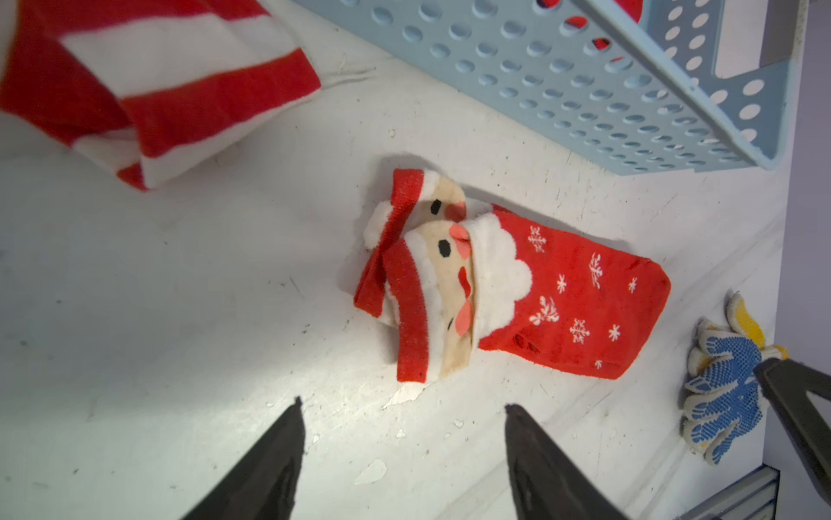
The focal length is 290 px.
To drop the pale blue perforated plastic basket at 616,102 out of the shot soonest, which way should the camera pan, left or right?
left
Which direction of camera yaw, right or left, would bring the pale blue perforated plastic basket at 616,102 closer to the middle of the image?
right
